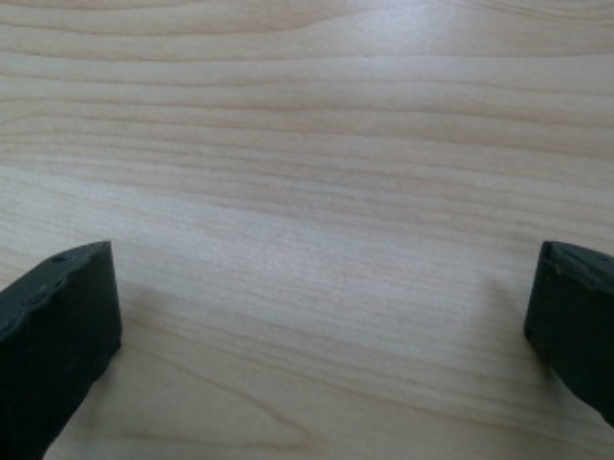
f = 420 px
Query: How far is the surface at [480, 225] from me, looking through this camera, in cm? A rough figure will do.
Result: 11 cm.
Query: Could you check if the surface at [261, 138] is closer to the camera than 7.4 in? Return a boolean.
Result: True
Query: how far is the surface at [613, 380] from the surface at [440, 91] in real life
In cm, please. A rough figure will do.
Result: 9 cm.
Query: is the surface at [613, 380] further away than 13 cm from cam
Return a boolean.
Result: False
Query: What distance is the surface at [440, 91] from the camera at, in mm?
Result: 125 mm.
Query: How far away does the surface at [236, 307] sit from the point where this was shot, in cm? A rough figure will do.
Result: 10 cm.
